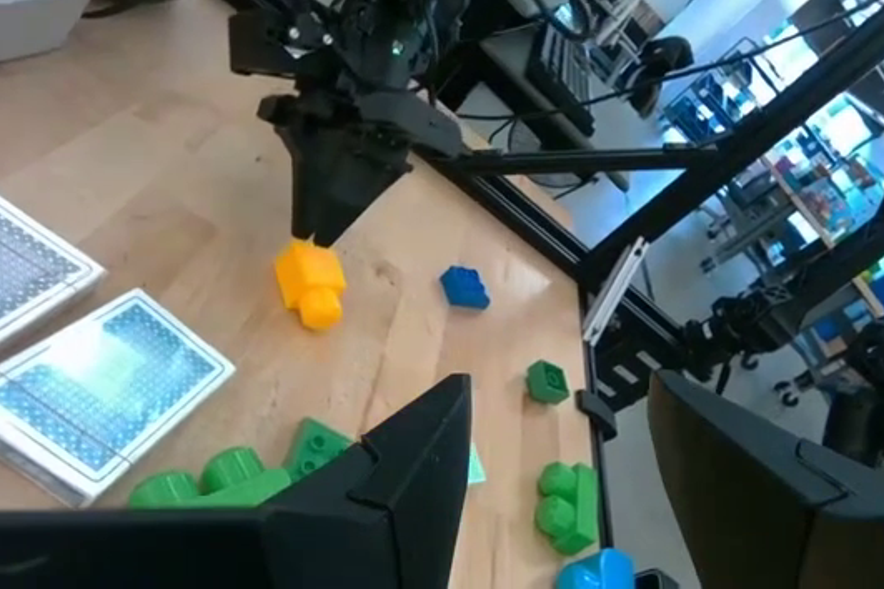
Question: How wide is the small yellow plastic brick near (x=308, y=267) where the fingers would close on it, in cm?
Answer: 4.0

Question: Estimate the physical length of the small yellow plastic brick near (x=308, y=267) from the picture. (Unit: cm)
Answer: 6.1

